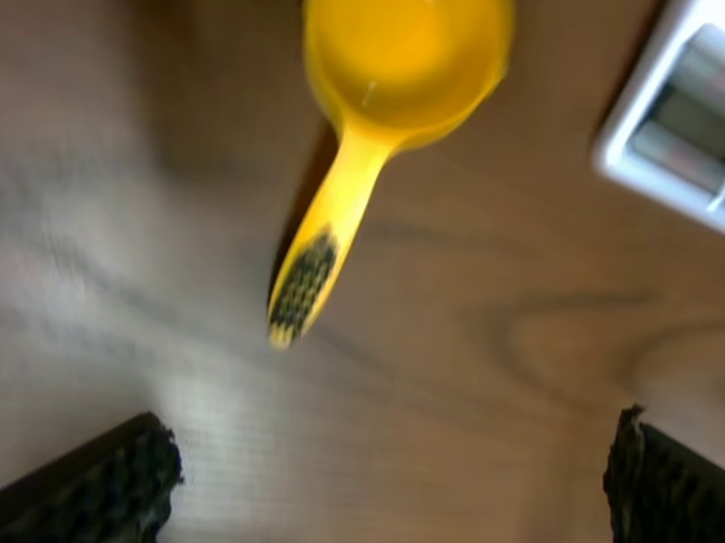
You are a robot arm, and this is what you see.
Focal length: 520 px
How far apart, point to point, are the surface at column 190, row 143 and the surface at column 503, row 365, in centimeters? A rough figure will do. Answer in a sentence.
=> Going straight from the surface at column 190, row 143 to the surface at column 503, row 365 covers 18 cm.
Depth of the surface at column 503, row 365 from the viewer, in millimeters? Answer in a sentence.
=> Seen from the camera, the surface at column 503, row 365 lies at a depth of 259 mm.
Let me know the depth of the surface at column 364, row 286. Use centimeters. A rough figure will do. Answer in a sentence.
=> The surface at column 364, row 286 sits 22 cm from the camera.
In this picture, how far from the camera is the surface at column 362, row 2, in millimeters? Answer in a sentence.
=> The surface at column 362, row 2 has a depth from the camera of 173 mm.
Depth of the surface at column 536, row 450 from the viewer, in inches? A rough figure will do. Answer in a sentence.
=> From where the picture was taken, the surface at column 536, row 450 is about 11 in away.
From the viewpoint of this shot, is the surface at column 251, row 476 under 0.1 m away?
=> No.
